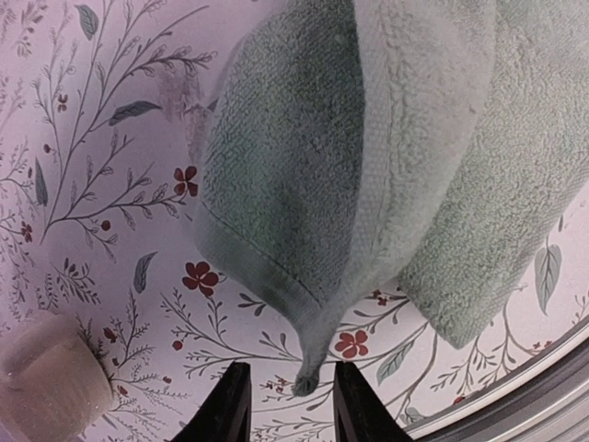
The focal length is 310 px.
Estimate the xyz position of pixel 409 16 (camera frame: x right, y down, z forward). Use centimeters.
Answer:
(3.0, -5.2, 6.6)

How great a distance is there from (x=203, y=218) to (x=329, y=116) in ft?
0.183

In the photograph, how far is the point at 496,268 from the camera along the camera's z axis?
0.085 m

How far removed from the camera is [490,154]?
94 millimetres

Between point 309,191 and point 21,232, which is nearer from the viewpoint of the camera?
point 309,191

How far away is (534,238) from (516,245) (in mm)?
10

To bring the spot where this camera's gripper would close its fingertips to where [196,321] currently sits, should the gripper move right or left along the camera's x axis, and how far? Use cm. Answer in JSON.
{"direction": "left", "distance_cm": 4.9}

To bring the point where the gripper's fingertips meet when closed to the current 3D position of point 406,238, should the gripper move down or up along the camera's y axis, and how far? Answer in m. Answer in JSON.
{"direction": "up", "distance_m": 0.046}

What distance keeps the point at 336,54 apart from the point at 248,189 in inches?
2.03

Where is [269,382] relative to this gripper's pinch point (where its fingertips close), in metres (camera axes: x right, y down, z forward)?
(-0.012, 0.035, 0.056)

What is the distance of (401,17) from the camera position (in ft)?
0.216

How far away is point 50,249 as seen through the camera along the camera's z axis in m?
0.174

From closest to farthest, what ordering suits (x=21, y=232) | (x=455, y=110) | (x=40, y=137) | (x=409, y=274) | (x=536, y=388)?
(x=455, y=110)
(x=409, y=274)
(x=536, y=388)
(x=40, y=137)
(x=21, y=232)

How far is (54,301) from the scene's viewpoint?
18.8 centimetres

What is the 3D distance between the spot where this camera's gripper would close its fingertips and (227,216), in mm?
57

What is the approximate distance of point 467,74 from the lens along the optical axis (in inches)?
2.72

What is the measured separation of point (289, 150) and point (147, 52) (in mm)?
91

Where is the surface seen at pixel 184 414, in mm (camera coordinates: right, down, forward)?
(-73, 136, 177)

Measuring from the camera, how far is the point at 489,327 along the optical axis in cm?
11.4

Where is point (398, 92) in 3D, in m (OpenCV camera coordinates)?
(0.026, -0.030, 0.069)

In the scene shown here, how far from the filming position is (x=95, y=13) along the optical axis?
0.409 feet

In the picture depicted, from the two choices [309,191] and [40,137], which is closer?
[309,191]

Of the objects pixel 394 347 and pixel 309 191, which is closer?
pixel 309 191

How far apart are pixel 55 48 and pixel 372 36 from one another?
189mm

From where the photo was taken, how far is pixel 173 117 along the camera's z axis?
127mm

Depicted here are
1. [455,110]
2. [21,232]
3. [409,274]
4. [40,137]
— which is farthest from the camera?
[21,232]

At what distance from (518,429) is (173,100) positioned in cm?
25.5
